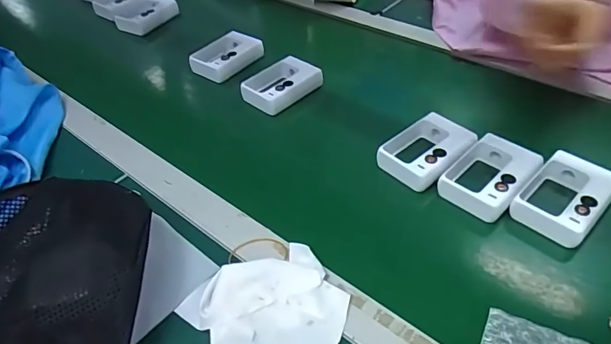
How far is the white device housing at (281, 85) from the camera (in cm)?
61.3
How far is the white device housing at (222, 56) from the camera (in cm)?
67.4
